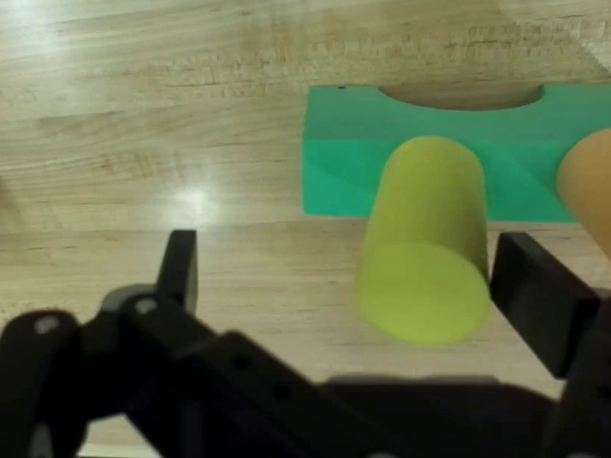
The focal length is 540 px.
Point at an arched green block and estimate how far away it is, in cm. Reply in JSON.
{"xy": [521, 138], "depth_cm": 21.0}
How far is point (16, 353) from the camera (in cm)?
9.7
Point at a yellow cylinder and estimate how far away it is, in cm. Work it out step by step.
Pixel: (422, 294)
Edges: (364, 243), (485, 238)
Size in pixels = sqrt((485 - 364)^2 + (243 - 238)^2) = 121 px
Real size ≈ 3.5 cm
Distance = focal length * real size / size in pixels = 540 * 3.5 / 121 = 15.6 cm
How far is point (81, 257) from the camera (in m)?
0.366
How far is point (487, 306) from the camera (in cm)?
15.1
